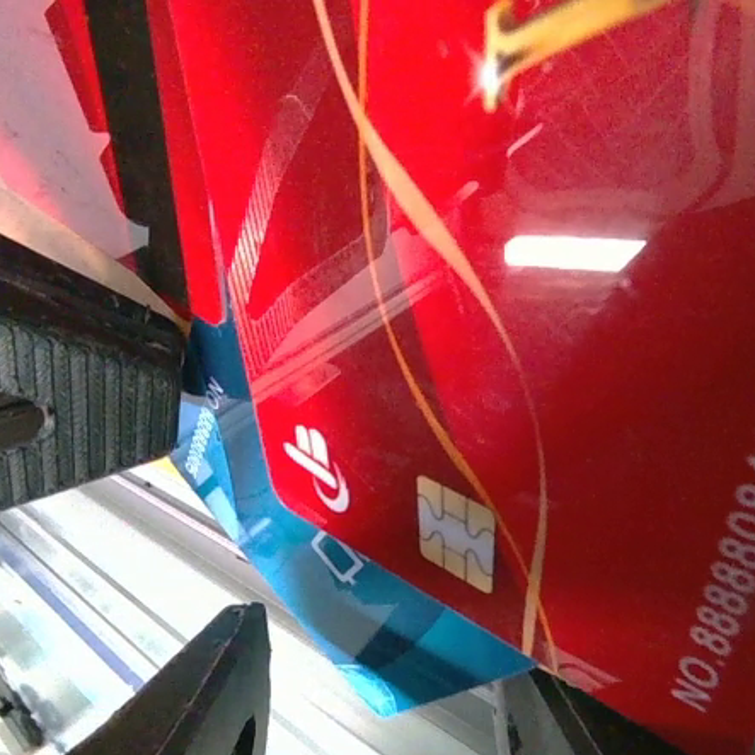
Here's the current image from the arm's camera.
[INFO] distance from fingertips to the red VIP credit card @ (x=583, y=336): 65 millimetres
